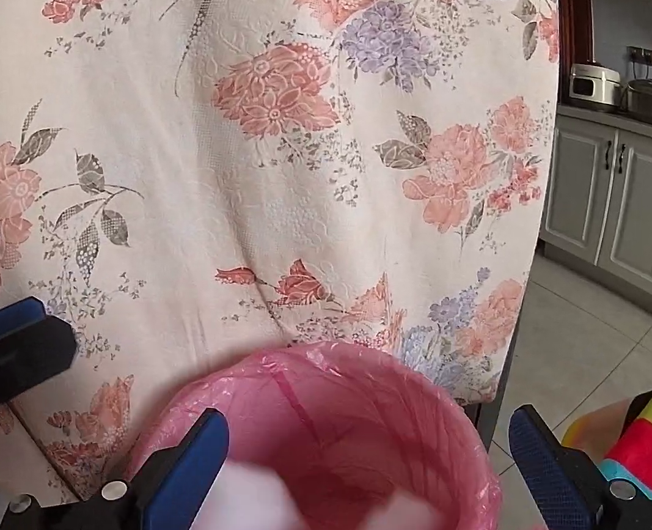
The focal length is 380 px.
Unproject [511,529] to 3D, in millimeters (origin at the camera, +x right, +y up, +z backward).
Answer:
(420, -608, -636)

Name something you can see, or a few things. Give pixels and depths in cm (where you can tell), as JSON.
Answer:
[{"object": "pink plastic liner", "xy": [330, 458], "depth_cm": 35.5}, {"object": "blurred white block", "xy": [238, 520]}, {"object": "floral cloth", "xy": [245, 122], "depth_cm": 24.5}]

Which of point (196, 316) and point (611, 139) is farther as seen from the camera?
point (611, 139)

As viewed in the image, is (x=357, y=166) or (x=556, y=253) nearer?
(x=357, y=166)

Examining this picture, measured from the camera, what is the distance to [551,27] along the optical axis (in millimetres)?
326

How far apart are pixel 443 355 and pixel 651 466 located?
0.296 metres

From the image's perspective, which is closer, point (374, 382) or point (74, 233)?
point (74, 233)

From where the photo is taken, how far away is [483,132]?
0.348 metres

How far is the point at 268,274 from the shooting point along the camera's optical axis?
306mm

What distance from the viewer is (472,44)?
29.9 cm

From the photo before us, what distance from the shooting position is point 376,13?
0.852ft

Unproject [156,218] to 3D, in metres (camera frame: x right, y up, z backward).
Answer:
(-0.127, 0.037, -0.261)

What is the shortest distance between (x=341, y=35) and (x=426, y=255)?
0.230 metres

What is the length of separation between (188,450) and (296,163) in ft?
0.693

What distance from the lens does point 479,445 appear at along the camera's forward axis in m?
0.196

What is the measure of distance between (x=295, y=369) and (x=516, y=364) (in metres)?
1.085

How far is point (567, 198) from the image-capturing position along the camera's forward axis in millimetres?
1458

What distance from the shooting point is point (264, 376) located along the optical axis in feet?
1.002
